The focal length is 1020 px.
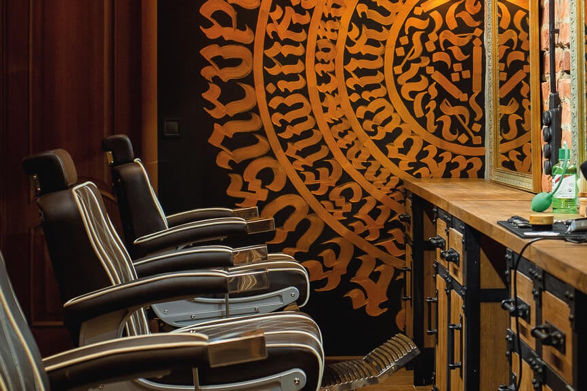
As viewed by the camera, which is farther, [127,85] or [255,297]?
[127,85]

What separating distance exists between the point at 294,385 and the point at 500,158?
7.98ft

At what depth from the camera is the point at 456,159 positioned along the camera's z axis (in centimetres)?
548

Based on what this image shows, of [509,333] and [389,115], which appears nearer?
[509,333]

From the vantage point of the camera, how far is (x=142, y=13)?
555 centimetres

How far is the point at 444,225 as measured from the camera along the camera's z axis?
3960mm

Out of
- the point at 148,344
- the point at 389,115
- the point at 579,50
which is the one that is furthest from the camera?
the point at 389,115

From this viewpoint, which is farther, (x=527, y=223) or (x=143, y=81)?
(x=143, y=81)

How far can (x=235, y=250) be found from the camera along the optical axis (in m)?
4.12

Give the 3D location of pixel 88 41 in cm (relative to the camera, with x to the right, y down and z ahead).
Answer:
(-108, -82, 560)

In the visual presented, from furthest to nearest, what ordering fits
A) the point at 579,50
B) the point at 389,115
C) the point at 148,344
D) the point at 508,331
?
the point at 389,115 > the point at 579,50 > the point at 508,331 > the point at 148,344

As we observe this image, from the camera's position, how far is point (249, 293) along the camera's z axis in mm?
4060

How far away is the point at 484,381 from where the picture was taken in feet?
11.4

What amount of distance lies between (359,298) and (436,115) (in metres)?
1.07

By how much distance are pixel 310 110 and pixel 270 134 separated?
0.25 meters

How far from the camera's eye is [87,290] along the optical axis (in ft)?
9.82

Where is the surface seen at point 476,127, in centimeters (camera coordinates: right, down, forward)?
(99, -37, 548)

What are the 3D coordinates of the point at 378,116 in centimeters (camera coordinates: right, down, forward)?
(46, -43, 550)

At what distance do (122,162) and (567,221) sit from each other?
1939 mm

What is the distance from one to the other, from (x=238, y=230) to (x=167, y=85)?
1.48 meters

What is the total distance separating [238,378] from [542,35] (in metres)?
2.18

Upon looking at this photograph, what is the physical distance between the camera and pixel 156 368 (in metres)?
2.10

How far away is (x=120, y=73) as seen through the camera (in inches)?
221
